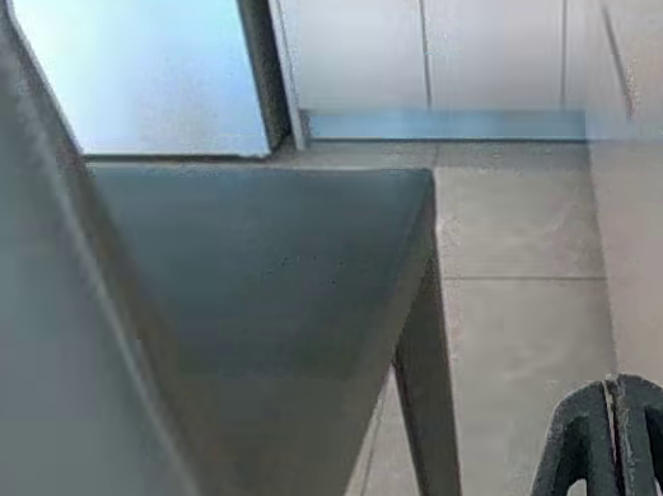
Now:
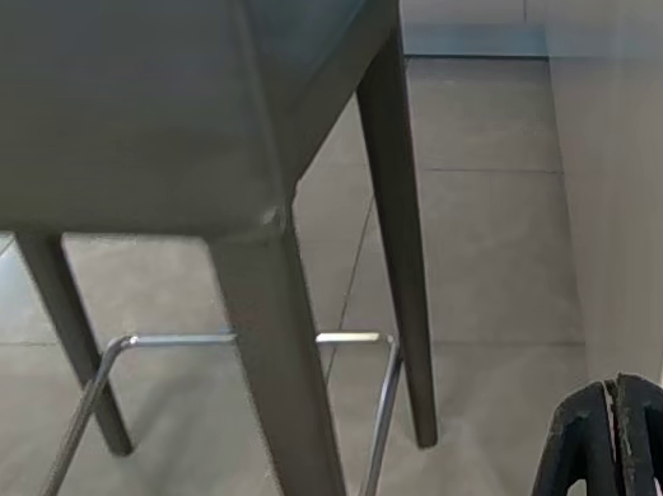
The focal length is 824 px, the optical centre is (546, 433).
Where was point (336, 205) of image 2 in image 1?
hidden
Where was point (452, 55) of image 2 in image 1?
[483, 139]
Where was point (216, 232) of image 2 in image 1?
out of view
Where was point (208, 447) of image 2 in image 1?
out of view
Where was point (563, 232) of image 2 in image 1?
[606, 355]
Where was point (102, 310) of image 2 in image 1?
hidden
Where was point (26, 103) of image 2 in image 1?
out of view
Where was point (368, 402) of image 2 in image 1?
out of view
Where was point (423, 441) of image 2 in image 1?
out of view
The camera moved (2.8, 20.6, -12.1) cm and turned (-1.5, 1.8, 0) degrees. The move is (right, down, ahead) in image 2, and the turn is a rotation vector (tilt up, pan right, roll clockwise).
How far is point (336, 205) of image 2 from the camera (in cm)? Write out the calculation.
Same point in image 1: hidden, so can't triangulate
Depth ≈ 158.7 cm
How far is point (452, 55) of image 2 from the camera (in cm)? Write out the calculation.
Same point in image 1: (483, 139)
Lens distortion: small
With the camera's turn undone = (483, 139) rotated by (1.5, -1.8, 0) degrees = (456, 114)
Disparity in y = 114 - 55 = 59 px
Pixels from centre = 114 - 433 = -319 px
Depth = (focal length · move down - pixels from centre · move ahead) / disparity = (824 · 20.6 - (-319) · (-12.1)) / 59 = (16974.4 - 3859.9) / 59 = 13114.5 / 59 = 222.3 cm
